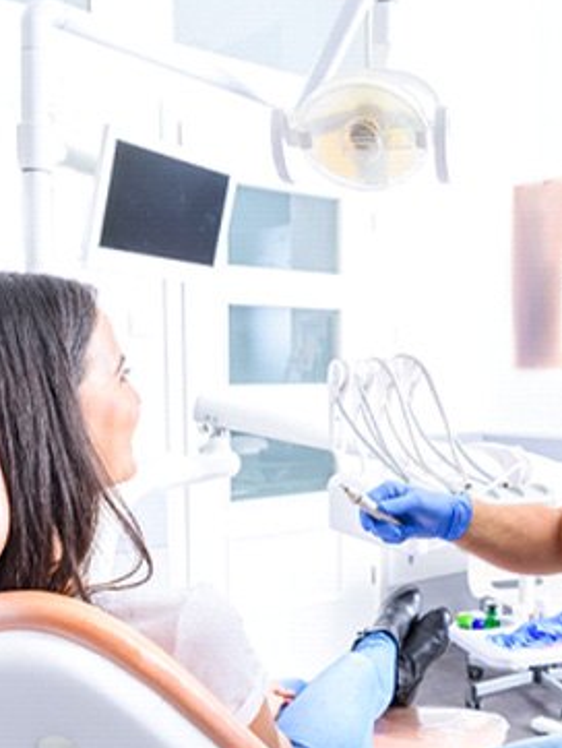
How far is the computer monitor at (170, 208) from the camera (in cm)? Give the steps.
Edges: (97, 190), (228, 212)
Real size ≈ 24.8 cm
Size in the image = √((228 - 97)² + (212 - 190)²) = 133 px
Focal length ≈ 890 px
Distance = focal length · real size / size in the image = 890 · 24.8 / 133 = 166.0 cm
